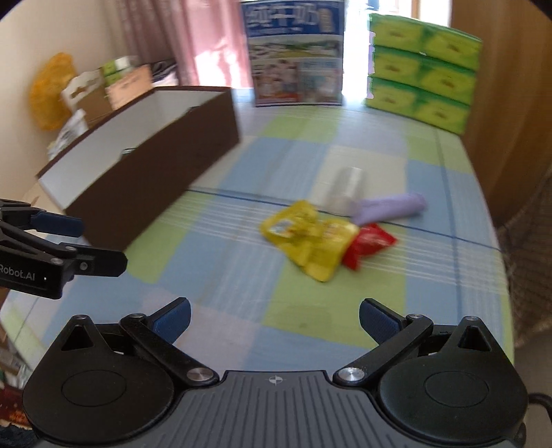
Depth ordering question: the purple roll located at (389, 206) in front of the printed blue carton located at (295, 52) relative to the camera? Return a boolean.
True

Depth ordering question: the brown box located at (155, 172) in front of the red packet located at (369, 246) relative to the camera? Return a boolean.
False

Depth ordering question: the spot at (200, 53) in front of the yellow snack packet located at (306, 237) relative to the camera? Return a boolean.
False

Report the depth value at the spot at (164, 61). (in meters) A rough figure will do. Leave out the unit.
1.29

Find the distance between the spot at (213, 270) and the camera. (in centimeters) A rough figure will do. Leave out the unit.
30

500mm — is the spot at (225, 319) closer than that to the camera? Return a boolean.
True

